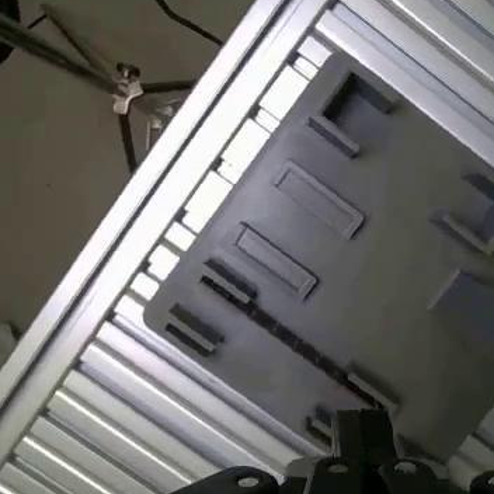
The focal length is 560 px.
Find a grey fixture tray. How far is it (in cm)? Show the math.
Pixel: (319, 294)
Edge pixels: (294, 427), (486, 166)
Span in the image = √((486 - 294)² + (427 - 166)²) = 324 px
Real span ≈ 19.8 cm
Depth = focal length × real span / span in the image = 560 × 19.8 / 324 = 34.2 cm
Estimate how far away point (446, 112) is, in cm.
33.9
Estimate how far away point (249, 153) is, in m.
0.342
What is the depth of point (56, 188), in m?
1.112
